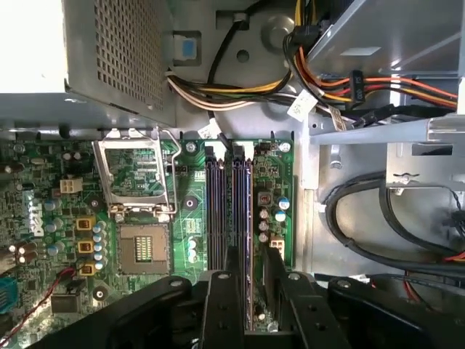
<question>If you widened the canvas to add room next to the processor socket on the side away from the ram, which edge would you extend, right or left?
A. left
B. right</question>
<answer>A</answer>
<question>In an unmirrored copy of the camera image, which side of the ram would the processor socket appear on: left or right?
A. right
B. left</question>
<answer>B</answer>
